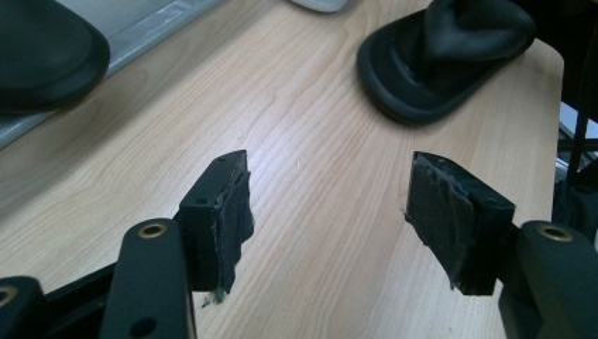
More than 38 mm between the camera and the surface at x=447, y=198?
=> Yep
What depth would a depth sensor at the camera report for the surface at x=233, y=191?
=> 84 mm
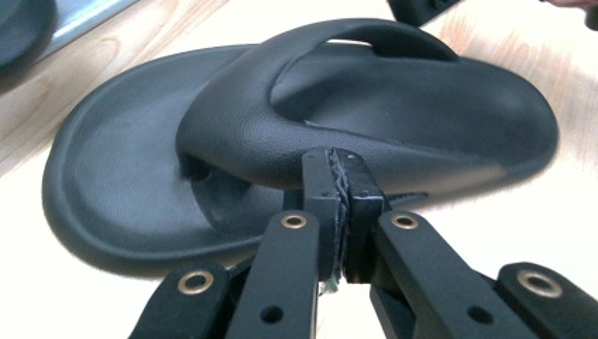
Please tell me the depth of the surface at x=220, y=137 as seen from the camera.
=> 104 mm
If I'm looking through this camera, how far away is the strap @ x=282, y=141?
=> 101 mm
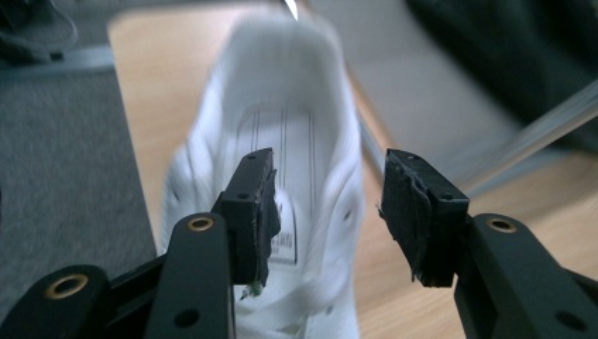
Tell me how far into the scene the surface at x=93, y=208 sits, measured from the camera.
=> 779 mm
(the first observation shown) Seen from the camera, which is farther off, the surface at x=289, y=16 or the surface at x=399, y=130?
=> The surface at x=289, y=16
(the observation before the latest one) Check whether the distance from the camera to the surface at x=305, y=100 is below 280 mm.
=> Yep
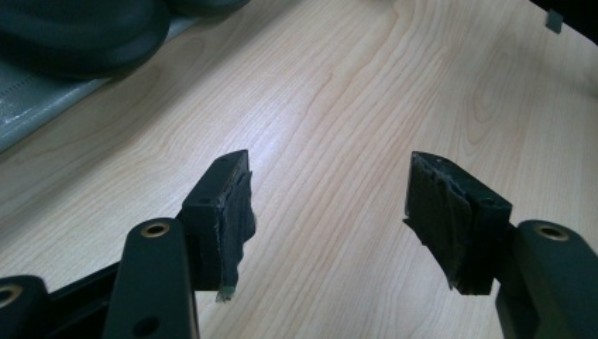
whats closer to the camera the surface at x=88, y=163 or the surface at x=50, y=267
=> The surface at x=50, y=267
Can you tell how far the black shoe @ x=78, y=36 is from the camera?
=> 162 mm
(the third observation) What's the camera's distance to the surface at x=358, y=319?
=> 179 mm
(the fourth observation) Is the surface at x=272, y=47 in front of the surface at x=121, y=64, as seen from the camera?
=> Nope
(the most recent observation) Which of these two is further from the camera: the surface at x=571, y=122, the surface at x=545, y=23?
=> The surface at x=545, y=23
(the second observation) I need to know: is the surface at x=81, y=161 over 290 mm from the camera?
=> Nope
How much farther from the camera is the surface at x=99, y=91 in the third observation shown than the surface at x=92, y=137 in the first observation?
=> 723 mm
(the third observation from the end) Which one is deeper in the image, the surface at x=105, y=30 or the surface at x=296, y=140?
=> The surface at x=105, y=30
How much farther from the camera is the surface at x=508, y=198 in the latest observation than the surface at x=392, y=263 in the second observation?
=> 178 mm
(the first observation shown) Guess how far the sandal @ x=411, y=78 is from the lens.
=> 278 mm
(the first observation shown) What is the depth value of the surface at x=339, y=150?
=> 247 mm
